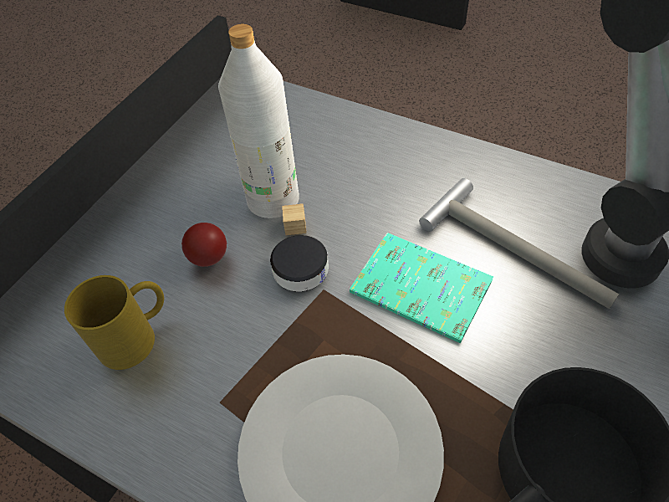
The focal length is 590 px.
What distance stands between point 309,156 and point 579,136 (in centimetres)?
137.2

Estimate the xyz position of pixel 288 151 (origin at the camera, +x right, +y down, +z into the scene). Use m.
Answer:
(-0.068, -0.148, 0.879)

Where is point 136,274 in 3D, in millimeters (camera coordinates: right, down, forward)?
(-303, 37, 903)

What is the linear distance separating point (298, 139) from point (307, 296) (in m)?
0.340

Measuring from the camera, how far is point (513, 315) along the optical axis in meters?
0.828

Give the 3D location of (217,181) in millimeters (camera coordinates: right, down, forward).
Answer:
(-202, -119, 1014)

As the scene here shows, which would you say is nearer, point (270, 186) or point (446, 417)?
point (446, 417)

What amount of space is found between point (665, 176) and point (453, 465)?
437 mm

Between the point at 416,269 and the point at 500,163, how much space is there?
277 millimetres

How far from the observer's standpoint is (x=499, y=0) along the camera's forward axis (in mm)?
2593

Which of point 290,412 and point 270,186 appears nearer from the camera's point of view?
point 290,412

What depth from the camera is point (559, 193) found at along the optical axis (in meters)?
0.961

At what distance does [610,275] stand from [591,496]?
31.0 centimetres

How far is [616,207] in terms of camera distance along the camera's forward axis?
0.774 metres

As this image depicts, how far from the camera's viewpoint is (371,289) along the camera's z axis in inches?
33.66

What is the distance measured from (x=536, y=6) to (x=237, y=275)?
223.7 centimetres

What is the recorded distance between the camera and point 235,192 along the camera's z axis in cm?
99.7

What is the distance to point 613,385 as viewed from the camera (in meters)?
0.675

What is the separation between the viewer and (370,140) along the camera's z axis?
1.058 metres

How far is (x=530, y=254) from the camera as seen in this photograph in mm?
864
